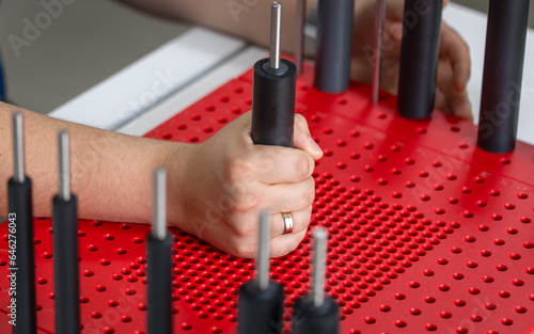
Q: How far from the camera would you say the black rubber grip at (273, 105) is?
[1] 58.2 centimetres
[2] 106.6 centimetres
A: [2]
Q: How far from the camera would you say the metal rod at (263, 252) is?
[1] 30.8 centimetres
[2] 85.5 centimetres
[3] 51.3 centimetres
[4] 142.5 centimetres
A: [2]
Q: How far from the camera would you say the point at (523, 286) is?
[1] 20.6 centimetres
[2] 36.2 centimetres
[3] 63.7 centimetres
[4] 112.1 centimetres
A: [4]
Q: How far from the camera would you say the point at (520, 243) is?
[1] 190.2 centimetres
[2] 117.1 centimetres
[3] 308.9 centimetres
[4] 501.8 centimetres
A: [2]
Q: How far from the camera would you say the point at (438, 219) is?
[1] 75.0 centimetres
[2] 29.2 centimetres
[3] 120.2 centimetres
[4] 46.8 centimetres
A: [3]
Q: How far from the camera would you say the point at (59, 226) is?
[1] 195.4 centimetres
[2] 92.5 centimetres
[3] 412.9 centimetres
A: [2]
